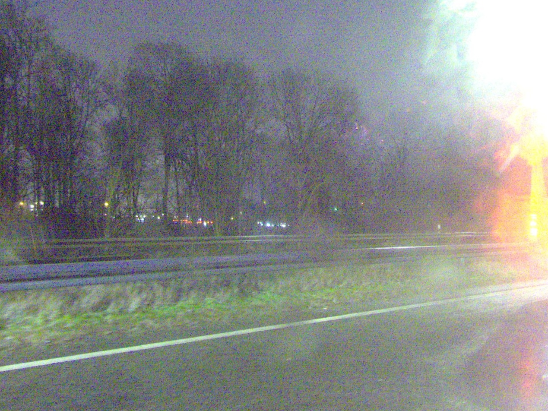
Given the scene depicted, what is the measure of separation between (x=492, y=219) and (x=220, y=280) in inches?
1520

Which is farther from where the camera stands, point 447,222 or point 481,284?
point 447,222

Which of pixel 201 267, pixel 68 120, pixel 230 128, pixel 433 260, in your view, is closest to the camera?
pixel 201 267

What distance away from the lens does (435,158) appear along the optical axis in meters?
57.2

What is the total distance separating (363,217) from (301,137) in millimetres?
45404

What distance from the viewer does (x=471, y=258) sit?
458 inches

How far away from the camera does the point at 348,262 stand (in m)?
8.83

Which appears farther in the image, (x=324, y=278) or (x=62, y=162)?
(x=62, y=162)

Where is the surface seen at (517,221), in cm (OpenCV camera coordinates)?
(427, 27, 800)

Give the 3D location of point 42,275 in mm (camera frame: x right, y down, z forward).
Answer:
(-2969, 868, 5183)

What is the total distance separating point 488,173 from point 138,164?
56595mm

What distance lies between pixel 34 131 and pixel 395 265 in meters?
35.6

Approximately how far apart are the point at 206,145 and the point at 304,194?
642 centimetres

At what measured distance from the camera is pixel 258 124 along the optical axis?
29166 millimetres

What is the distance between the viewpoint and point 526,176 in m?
7.99

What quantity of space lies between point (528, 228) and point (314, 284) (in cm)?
387

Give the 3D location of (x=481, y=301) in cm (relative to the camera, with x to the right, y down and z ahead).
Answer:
(341, 153, 743)

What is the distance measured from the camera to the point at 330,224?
86.4ft

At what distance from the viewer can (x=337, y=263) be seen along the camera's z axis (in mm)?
8697

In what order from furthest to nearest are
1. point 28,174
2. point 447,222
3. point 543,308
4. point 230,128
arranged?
point 447,222 → point 28,174 → point 230,128 → point 543,308

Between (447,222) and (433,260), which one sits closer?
(433,260)

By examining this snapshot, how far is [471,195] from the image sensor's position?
41459 millimetres

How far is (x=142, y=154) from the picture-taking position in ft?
65.9
